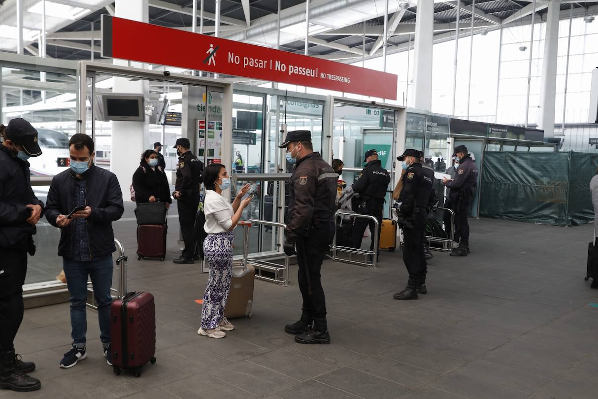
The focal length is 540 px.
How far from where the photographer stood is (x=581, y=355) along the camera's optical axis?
4.63m

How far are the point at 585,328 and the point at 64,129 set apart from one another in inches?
227

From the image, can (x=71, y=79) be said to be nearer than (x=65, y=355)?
No

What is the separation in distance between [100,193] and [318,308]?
2.09 metres

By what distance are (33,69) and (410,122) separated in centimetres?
747

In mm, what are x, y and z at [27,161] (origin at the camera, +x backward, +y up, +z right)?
(-3685, 265, -1883)

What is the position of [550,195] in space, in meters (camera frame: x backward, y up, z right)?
(-14.46, 0.11, 6.66)

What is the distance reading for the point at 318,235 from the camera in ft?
15.5

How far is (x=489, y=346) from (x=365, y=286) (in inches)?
90.0

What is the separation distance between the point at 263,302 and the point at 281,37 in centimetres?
1940

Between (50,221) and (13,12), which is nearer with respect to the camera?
(50,221)

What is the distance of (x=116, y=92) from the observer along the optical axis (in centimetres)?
1348

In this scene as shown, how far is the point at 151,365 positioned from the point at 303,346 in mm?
1303

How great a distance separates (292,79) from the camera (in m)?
7.65

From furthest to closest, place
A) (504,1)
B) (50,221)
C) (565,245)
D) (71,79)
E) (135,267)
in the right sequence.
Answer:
(504,1), (565,245), (135,267), (71,79), (50,221)

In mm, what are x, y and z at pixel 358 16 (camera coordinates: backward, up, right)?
(-20304, 6825, 2214)

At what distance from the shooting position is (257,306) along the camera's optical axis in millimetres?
5786

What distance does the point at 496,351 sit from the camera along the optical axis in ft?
15.3

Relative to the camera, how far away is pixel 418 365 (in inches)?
168

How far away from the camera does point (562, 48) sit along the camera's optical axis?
2825 centimetres

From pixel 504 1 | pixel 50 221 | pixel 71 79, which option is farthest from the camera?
pixel 504 1

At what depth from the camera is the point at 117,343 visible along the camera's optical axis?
373cm

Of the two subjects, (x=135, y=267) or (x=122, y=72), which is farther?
(x=135, y=267)
